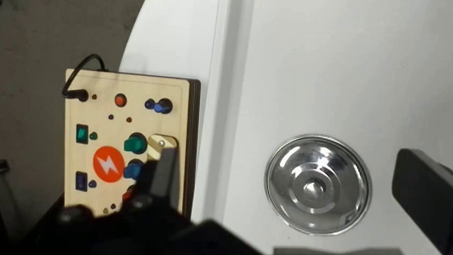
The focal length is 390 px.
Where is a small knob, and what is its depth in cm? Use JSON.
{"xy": [163, 106], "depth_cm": 37.7}
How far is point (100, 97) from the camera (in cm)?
42.2
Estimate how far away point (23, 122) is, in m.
1.53
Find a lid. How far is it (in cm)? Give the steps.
Location: (316, 172)
Endpoints: (265, 184), (370, 184)
Size in the image = 370 - 265 = 105 px
Physical size ≈ 9.4 cm
Depth = focal length × physical size / size in the image = 390 × 9.4 / 105 = 34.9 cm
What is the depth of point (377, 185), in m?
0.34
